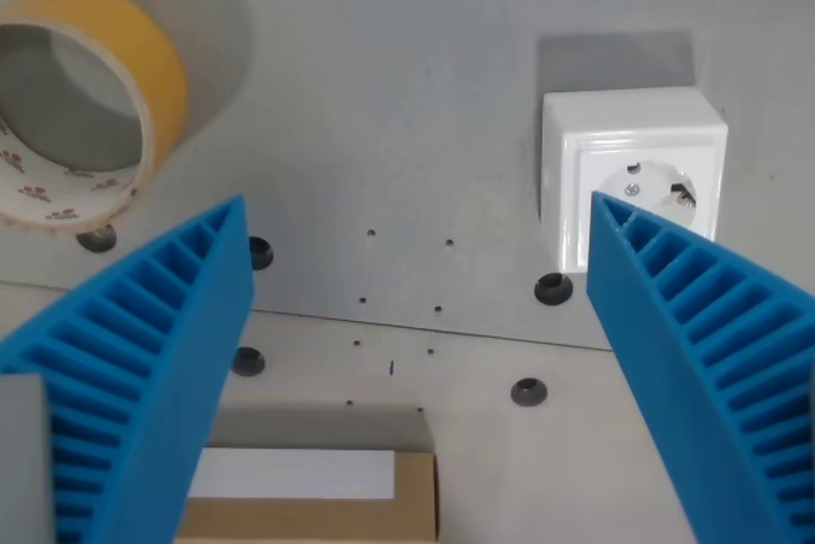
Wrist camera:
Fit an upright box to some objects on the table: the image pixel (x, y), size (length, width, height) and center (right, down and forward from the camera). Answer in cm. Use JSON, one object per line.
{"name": "white power socket", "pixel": [660, 151], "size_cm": [6.4, 6.0, 5.1], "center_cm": [8.7, -4.0, 34.7]}

